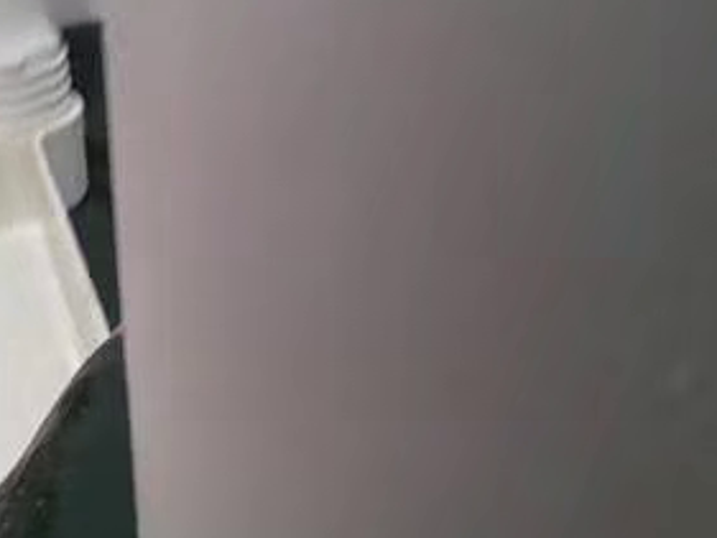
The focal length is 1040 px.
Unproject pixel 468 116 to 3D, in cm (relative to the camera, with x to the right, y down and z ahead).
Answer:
(0.5, -0.7, 4.7)

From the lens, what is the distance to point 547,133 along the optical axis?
4.7 centimetres

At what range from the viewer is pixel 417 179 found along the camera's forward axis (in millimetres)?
48

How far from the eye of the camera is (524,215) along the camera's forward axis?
1.90 inches

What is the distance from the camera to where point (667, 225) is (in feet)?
0.158

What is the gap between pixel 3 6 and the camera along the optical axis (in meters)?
0.419

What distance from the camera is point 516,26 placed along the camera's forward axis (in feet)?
0.147

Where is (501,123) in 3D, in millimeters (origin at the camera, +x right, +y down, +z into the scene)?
(6, -7, 47)

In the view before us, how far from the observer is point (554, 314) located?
5.0 cm

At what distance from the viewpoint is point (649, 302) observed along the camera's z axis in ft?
0.164

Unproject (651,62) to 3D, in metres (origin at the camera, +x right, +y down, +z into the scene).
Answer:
(0.013, -0.009, 0.045)

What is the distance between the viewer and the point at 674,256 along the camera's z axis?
4.9 cm
